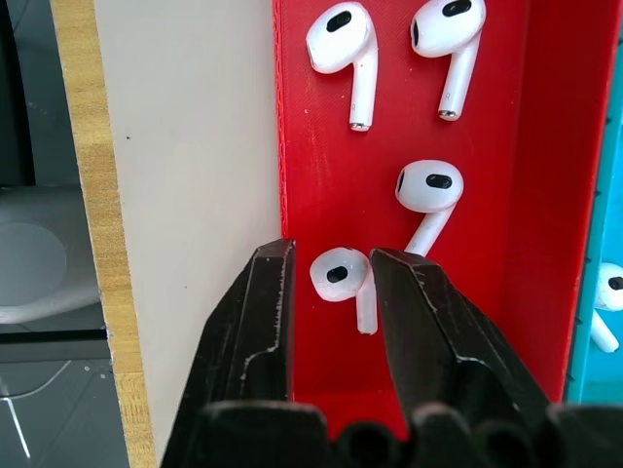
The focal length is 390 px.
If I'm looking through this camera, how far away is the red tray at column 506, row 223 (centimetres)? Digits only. 11.8
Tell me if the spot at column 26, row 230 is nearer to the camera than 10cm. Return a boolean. False
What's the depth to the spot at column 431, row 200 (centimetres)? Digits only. 10.5
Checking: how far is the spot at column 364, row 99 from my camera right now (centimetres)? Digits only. 10.4
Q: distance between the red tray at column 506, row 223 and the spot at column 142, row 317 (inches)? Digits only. 4.7
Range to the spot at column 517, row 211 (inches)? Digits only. 4.5
